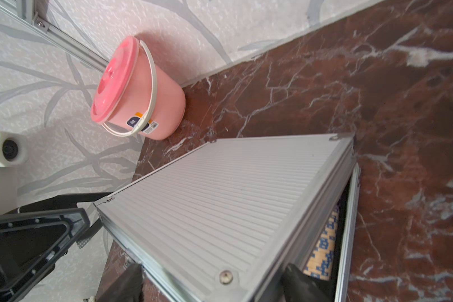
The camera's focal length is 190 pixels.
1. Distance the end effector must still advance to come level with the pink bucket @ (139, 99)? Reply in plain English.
Roughly 388 mm ahead of the tips.
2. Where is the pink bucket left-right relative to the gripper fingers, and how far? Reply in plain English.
Estimate: 164 mm to the left.
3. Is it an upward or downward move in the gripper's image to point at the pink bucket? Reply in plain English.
Up from the camera's view.
